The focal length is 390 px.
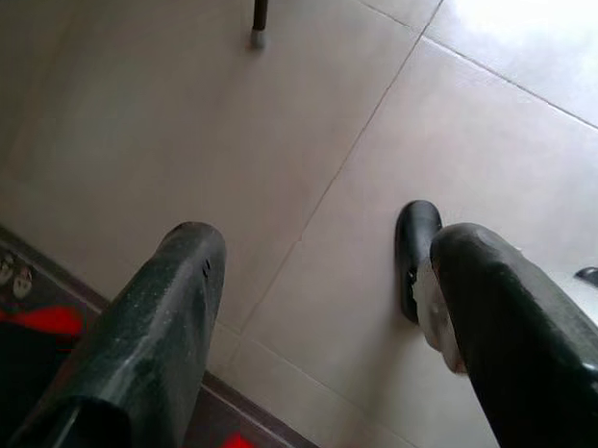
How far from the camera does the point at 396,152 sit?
0.641m

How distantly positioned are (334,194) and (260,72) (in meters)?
0.245

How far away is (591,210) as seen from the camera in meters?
0.607

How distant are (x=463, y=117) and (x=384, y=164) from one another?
5.85 inches

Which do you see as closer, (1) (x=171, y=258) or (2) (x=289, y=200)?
(1) (x=171, y=258)

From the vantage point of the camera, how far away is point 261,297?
67.5 centimetres

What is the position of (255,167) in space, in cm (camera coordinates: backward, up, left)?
(-67.3, 9.7, 7.6)

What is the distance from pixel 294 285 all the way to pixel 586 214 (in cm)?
48.7

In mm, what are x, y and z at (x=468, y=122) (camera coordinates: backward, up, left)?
(-625, 165, -276)

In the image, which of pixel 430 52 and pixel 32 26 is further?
pixel 32 26

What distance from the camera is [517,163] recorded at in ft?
2.027

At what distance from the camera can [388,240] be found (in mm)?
646

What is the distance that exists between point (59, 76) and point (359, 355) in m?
0.887

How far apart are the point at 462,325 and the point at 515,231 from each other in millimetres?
620

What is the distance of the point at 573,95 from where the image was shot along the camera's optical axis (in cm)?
60.6

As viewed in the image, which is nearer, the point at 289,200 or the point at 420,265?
the point at 420,265

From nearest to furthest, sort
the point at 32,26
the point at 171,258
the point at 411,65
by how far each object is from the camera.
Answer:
the point at 171,258 < the point at 411,65 < the point at 32,26

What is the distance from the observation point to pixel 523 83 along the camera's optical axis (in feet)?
2.014

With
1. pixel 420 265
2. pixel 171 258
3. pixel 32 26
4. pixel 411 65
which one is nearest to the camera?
pixel 171 258

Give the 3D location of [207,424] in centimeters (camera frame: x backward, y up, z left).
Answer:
(-69.8, -36.2, 16.6)

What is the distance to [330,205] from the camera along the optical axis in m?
0.658

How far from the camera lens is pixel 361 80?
643 mm

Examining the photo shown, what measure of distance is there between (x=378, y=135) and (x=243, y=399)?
0.518 metres
